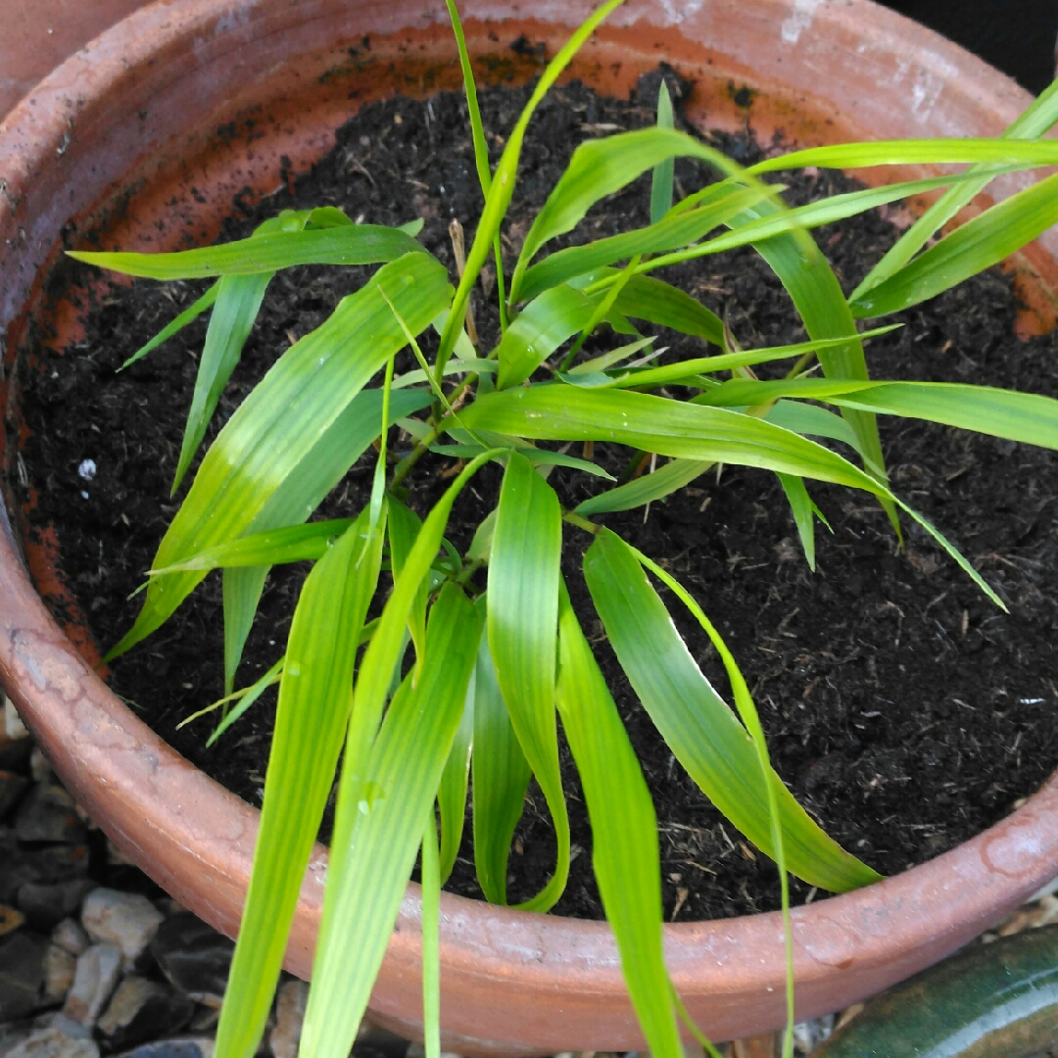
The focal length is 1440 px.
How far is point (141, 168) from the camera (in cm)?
58.4
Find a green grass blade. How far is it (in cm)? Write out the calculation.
Position in the image: (684, 440)
Edges: (476, 402), (1001, 601)
Size in the image = √((1001 - 476)² + (601 - 402)²) = 561 px
True size ≈ 15.6 cm
Depth = focal length × true size / size in the image = 1440 × 15.6 / 561 = 40.0 cm
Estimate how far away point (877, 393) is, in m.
0.420
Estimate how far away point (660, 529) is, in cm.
54.6
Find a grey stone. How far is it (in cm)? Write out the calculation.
Position in the image: (142, 1014)
Edges: (96, 1029), (192, 1000)
Size in the image = √((192 - 96)² + (1029 - 1000)²) = 100 px
True size ≈ 4.1 cm
Depth = focal length × true size / size in the image = 1440 × 4.1 / 100 = 59.0 cm
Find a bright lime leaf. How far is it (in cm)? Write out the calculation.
Position in the image: (530, 636)
Edges: (521, 391), (547, 907)
Size in the image = √((547 - 521)² + (907 - 391)²) = 517 px
True size ≈ 13.9 cm
Depth = focal length × true size / size in the image = 1440 × 13.9 / 517 = 38.7 cm
